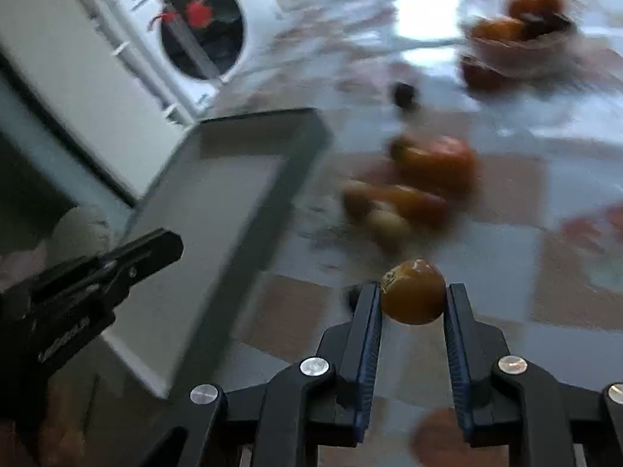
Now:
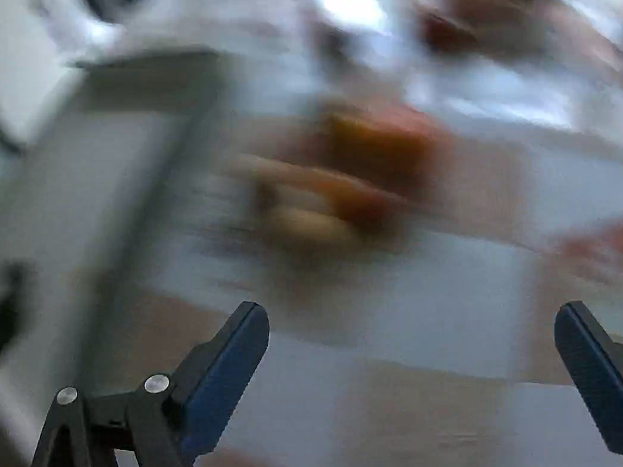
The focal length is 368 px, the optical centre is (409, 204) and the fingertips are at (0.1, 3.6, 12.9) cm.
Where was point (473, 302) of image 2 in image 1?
[502, 270]
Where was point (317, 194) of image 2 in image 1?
[391, 203]
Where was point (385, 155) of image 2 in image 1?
[437, 173]
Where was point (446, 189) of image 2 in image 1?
[485, 192]
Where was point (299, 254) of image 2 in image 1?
[387, 244]
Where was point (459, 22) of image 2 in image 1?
[491, 66]
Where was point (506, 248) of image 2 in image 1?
[528, 230]
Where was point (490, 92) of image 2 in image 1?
[518, 118]
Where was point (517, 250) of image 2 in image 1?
[535, 232]
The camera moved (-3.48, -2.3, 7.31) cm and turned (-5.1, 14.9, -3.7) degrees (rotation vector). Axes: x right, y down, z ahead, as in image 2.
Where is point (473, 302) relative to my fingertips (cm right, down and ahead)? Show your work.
Same point in image 1: (502, 270)
Lens distortion: small
With the camera's turn undone = (502, 270) rotated by (5.1, -14.9, 3.7) degrees = (401, 238)
Disparity in x = 401 − 473 = -72 px
Pixels from centre = 401 − 409 = -8 px
Depth = (focal length × move right − pixels from centre × move ahead) ÷ disparity = (368 × (-3.48) − (-8) × 7.31) ÷ (-72) = (-1280.64 − (-58.48)) ÷ (-72) = -1222.16 ÷ (-72) = 17.0 cm
Right of the camera = (x − centre x) × depth ÷ focal length = (473 − 409) × 17.0 ÷ 368 = 3.0 cm
Down from the camera = (y − centre y) × depth ÷ focal length = (302 − 204) × 17.0 ÷ 368 = 4.5 cm
Offset = (right, down, depth) − fingertips = (3.0, 4.5, 17.0) − (0.1, 3.6, 12.9) = (2.9, 0.9, 4.1) cm
Between the fingers? no
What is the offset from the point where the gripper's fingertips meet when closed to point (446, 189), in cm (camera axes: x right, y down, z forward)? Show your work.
Same point in image 1: (485, 192)
Lens distortion: small
With the camera's turn undone = (485, 192) rotated by (5.1, -14.9, 3.7) degrees = (390, 161)
Disparity in x = 390 − 446 = -56 px
Pixels from centre = 390 − 409 = -19 px
Depth = (focal length × move right − pixels from centre × move ahead) ÷ disparity = (368 × (-3.48) − (-19) × 7.31) ÷ (-56) = (-1280.64 − (-138.89)) ÷ (-56) = -1141.75 ÷ (-56) = 20.4 cm
Right of the camera = (x − centre x) × depth ÷ focal length = (446 − 409) × 20.4 ÷ 368 = 2.1 cm
Down from the camera = (y − centre y) × depth ÷ focal length = (189 − 204) × 20.4 ÷ 368 = -0.8 cm
Offset = (right, down, depth) − fingertips = (2.1, -0.8, 20.4) − (0.1, 3.6, 12.9) = (2.0, -4.4, 7.5) cm
Between the fingers? no
